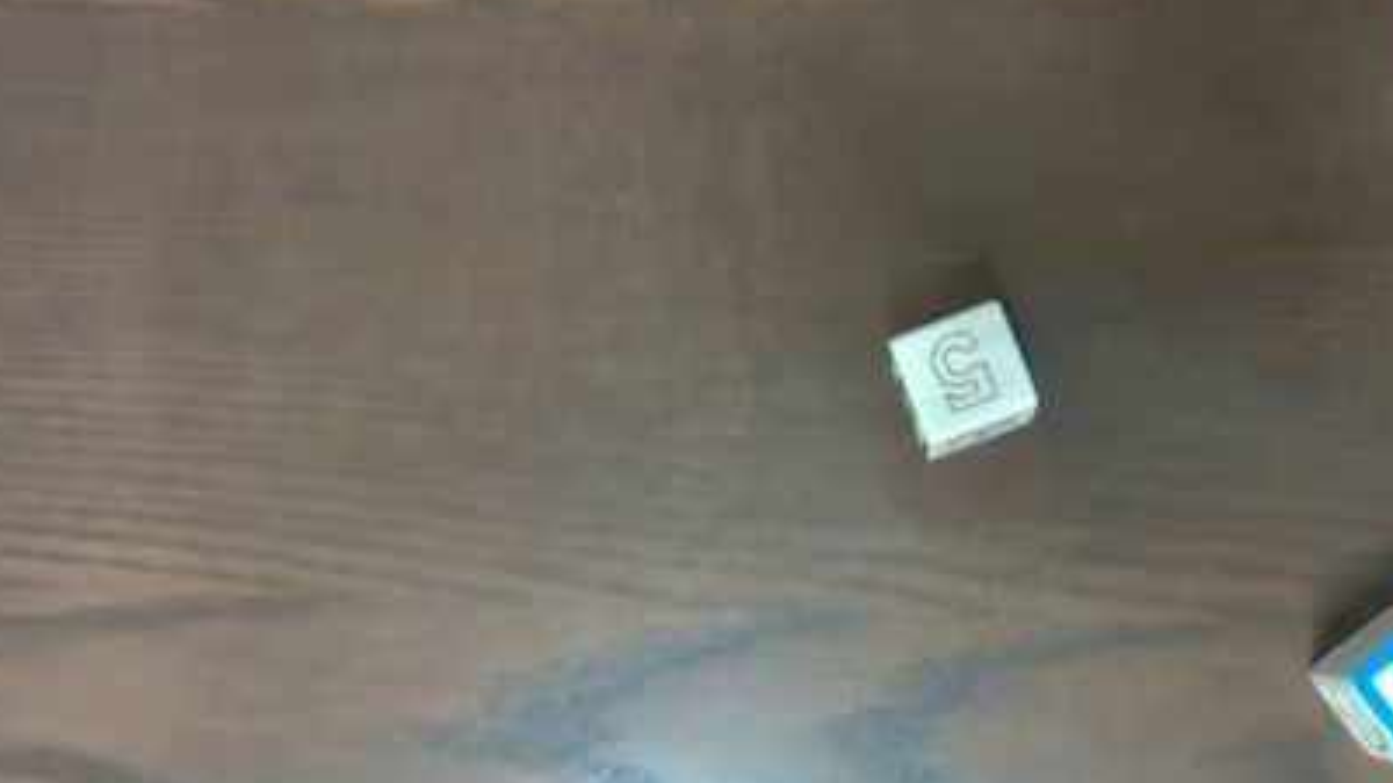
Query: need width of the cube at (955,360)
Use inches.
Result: 1.2 in
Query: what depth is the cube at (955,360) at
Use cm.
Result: 28.7 cm
